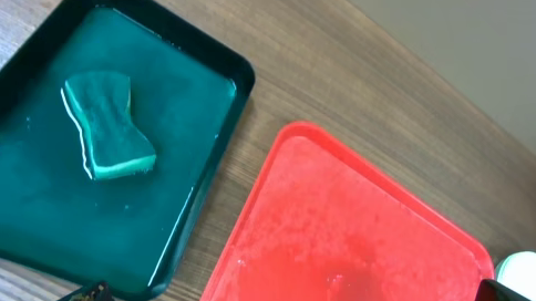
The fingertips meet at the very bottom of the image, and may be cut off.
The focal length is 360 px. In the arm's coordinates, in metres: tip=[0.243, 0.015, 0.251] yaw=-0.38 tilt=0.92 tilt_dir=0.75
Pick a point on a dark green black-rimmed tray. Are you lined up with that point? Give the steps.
Dark green black-rimmed tray: pixel (30, 216)
Going straight down, the gripper lands at: (145, 299)
Error right in the picture: about -0.097 m
Error up in the picture: about 0.062 m
Picture right, in the arm's axes = (cos(yaw), sin(yaw)) = (cos(-0.38), sin(-0.38)) = (0.929, -0.371)
Picture up, in the arm's axes = (-sin(yaw), cos(yaw)) = (0.371, 0.929)
Move = error right * picture right + error up * picture up = -0.097 * (0.929, -0.371) + 0.062 * (0.371, 0.929) = (-0.067, 0.094) m
Goal = tip + move = (0.243, 0.015) + (-0.067, 0.094) = (0.176, 0.109) m
Distance to move = sqrt((-0.067)^2 + 0.094^2) = 0.115 m
Lined up (within 0.02 m)? 0.115 >= 0.02, so no
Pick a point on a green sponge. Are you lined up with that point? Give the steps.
Green sponge: pixel (106, 127)
Going straight down, the gripper lands at: (145, 299)
Error right in the picture: about -0.056 m
Error up in the picture: about 0.139 m
Picture right, in the arm's axes = (cos(yaw), sin(yaw)) = (cos(-0.38), sin(-0.38)) = (0.929, -0.371)
Picture up, in the arm's axes = (-sin(yaw), cos(yaw)) = (0.371, 0.929)
Move = error right * picture right + error up * picture up = -0.056 * (0.929, -0.371) + 0.139 * (0.371, 0.929) = (0.000, 0.150) m
Goal = tip + move = (0.243, 0.015) + (0.000, 0.150) = (0.243, 0.165) m
Distance to move = sqrt(0.000^2 + 0.150^2) = 0.150 m
Lined up (within 0.02 m)? 0.150 >= 0.02, so no
